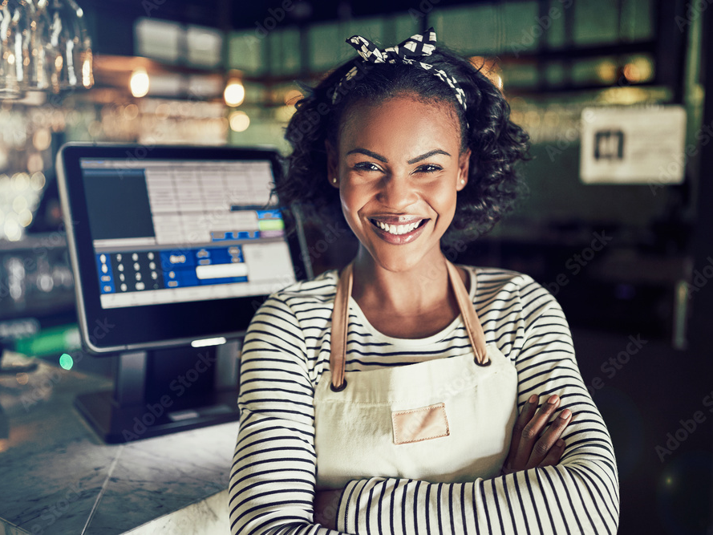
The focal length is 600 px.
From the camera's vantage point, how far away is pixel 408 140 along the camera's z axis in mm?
971

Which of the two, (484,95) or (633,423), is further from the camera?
(633,423)

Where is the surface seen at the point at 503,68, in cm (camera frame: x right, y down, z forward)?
(98, -132, 400)

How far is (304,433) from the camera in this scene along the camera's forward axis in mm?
942

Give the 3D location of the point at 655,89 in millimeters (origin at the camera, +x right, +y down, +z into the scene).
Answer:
(1643, -978, 3281)

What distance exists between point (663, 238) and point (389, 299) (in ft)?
9.21

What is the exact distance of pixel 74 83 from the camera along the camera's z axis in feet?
4.75

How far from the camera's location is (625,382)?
253 cm

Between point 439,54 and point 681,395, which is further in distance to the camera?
point 681,395

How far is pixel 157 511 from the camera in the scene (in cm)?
96

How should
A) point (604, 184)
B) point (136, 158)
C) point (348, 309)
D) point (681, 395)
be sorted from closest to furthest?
1. point (348, 309)
2. point (136, 158)
3. point (681, 395)
4. point (604, 184)

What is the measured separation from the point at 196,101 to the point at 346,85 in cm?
523

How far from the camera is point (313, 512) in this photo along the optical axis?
90cm

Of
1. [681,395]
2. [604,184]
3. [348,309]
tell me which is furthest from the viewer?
[604,184]

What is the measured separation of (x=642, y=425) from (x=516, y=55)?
2541mm

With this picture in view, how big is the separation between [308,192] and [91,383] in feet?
2.56

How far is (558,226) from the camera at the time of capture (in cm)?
397

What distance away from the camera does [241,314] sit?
1372mm

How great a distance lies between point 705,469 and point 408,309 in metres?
2.00

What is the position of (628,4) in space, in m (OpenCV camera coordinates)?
(1.64, -1.59, 3.61)

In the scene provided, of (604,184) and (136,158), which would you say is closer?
(136,158)

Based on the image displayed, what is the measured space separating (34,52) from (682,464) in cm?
263

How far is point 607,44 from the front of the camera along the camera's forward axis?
12.3 ft
